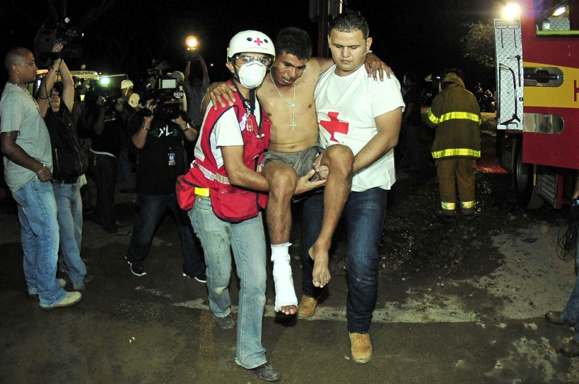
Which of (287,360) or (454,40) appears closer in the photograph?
(287,360)

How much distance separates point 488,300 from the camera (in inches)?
198

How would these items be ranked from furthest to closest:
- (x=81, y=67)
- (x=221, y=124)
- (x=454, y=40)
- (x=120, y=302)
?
(x=454, y=40), (x=81, y=67), (x=120, y=302), (x=221, y=124)

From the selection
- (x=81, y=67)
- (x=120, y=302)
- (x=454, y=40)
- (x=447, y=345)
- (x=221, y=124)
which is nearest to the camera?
(x=221, y=124)

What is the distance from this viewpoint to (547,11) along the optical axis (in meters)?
5.75

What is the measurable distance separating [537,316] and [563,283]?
0.89m

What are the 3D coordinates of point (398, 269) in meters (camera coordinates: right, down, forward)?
(1.14, 0.81, 5.87)

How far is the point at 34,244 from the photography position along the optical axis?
5016 millimetres

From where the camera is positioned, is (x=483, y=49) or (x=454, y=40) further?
(x=454, y=40)

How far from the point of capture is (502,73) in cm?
566

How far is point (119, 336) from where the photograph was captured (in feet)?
14.5

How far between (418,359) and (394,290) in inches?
50.9

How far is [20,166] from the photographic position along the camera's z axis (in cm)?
459

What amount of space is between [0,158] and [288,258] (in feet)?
36.6

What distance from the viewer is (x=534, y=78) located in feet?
18.5

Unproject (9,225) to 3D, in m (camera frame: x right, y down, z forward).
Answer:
(-3.71, 0.44, 7.45)

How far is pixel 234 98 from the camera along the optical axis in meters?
3.63

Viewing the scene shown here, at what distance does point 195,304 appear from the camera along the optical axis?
5.01 metres

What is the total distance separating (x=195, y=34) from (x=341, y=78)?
32.5 meters

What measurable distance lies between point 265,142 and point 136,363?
5.98 ft

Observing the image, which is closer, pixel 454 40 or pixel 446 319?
pixel 446 319

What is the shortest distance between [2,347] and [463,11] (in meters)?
35.3

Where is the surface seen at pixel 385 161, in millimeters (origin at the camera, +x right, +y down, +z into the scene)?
(696, -219, 4094)
